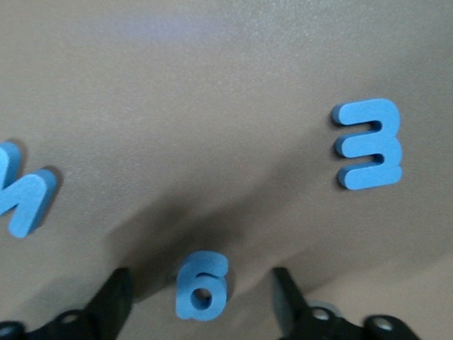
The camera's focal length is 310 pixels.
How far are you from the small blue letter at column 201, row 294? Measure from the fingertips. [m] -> 0.016
